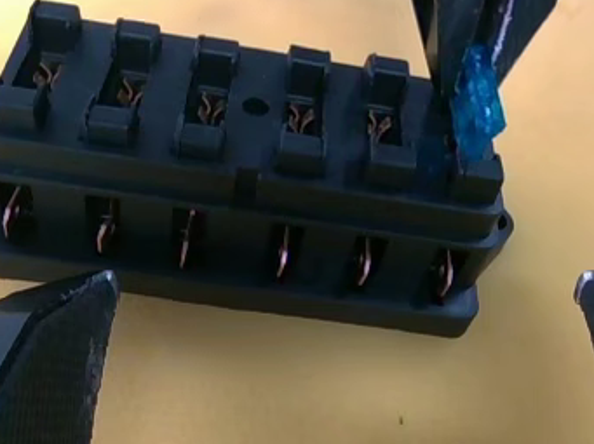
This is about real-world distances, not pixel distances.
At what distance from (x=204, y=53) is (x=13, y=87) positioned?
0.111 ft

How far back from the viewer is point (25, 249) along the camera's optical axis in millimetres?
129

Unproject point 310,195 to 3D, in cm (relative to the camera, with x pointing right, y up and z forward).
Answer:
(0.2, 0.5, 12.0)

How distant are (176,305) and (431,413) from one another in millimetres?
55

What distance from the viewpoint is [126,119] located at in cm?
11.7

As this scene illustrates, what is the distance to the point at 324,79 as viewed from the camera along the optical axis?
129mm

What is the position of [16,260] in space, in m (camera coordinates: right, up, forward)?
(-0.053, -0.007, 0.129)

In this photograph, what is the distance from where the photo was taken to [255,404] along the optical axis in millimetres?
130

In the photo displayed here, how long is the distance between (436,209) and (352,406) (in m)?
0.041

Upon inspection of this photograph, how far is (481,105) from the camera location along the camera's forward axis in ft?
0.383

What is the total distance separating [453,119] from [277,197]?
0.035 m

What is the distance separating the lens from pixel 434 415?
0.428 ft

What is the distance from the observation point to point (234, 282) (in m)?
0.132

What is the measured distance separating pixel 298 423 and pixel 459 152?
58 millimetres

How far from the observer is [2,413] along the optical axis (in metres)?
0.063

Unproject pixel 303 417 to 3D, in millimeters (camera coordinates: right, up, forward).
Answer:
(1, -37, 129)

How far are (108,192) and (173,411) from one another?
43 millimetres

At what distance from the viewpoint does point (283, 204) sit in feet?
0.398
